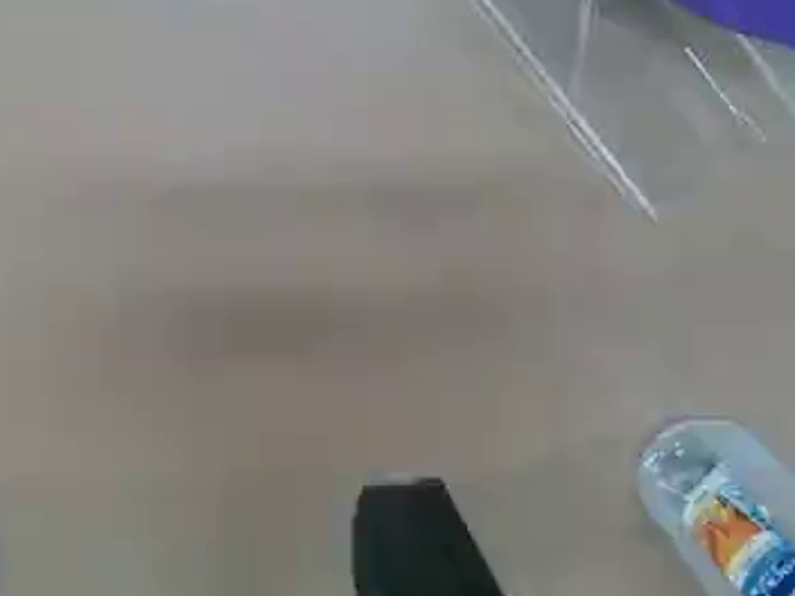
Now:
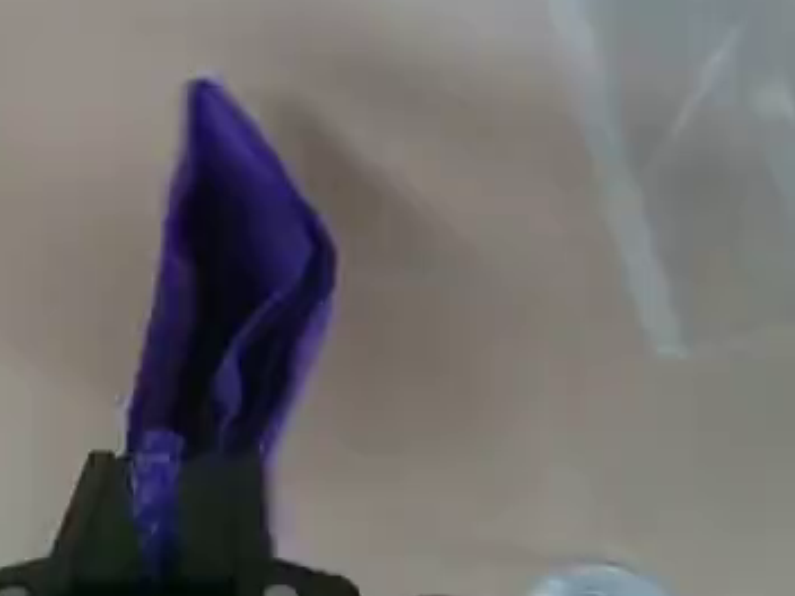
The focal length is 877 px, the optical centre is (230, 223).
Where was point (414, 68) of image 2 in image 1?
[385, 60]
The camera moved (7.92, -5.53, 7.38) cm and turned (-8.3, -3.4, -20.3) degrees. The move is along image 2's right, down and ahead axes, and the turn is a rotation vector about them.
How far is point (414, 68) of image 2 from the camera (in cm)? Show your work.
Same point in image 1: (385, 60)
Lens distortion: small
Without the rotation = (385, 60) rotated by (8.3, 3.4, 20.3) degrees = (517, 1)
Disparity in x = 517 − 414 = 103 px
Pixels from centre = 517 − 230 = 287 px
Depth = (focal length × move right − pixels from centre × move ahead) / disparity = (877 × 7.92 − 287 × 7.38) / 103 = (6945.84 − 2118.06) / 103 = 4827.78 / 103 = 46.9 cm
